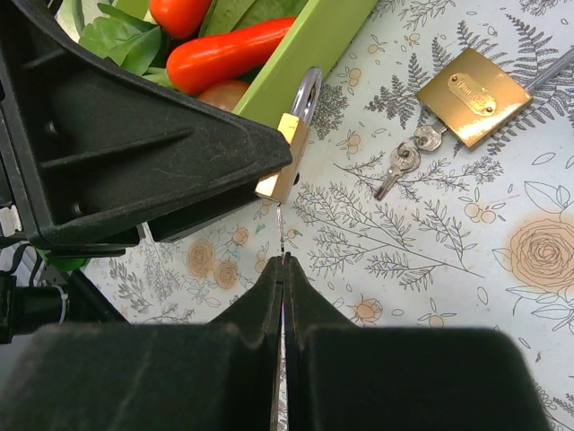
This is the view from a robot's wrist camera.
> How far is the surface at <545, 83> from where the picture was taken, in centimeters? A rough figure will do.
about 22 cm
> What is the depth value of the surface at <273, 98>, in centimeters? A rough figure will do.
about 27 cm
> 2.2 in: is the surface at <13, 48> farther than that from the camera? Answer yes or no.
yes
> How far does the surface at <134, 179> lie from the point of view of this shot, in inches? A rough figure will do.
about 5 in
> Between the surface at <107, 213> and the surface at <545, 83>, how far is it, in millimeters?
about 257 mm
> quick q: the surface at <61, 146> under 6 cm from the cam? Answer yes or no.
no
